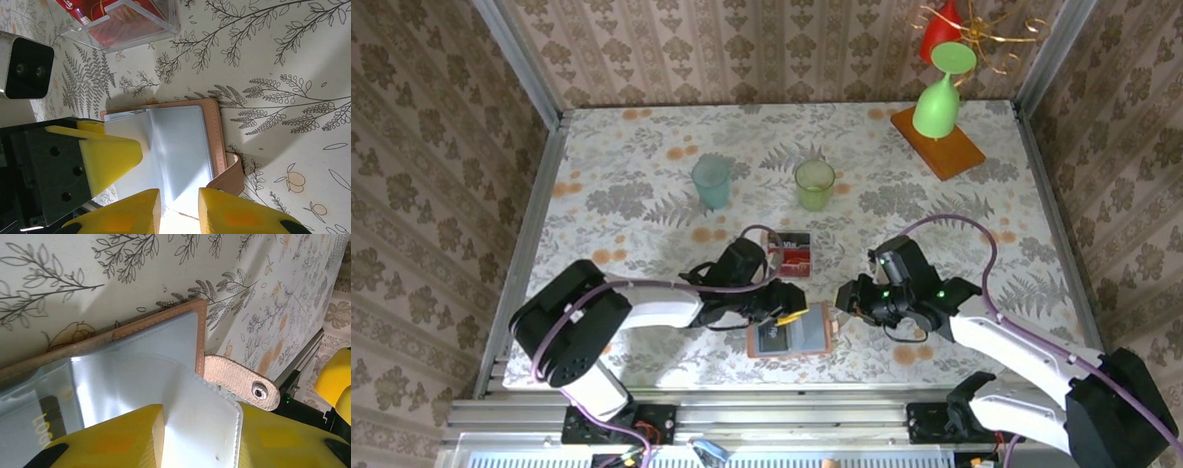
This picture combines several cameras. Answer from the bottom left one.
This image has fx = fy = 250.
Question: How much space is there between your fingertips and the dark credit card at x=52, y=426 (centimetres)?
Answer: Approximately 4.9 centimetres.

